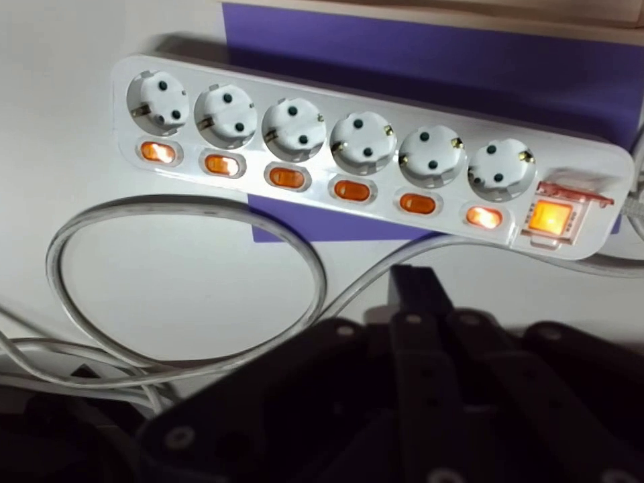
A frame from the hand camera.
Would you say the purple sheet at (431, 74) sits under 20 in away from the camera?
Yes
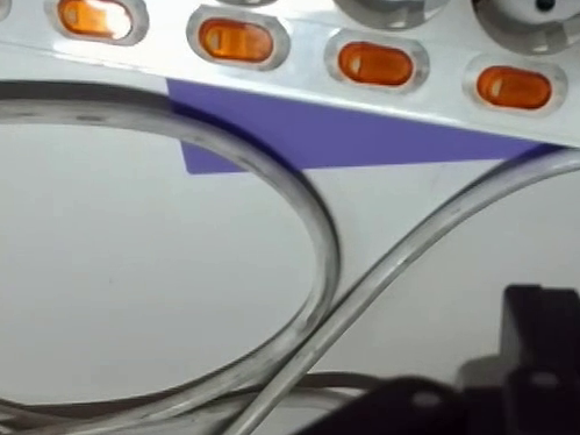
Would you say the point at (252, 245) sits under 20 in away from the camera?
Yes
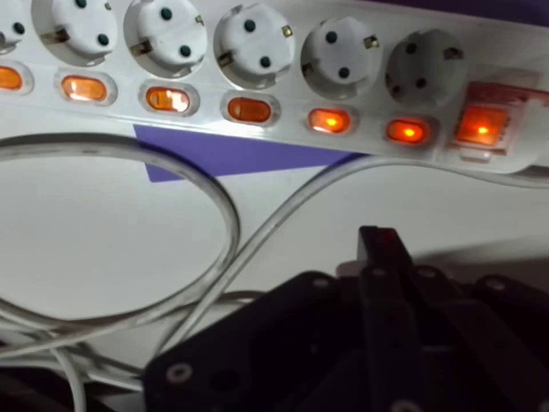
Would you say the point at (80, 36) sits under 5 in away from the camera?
No
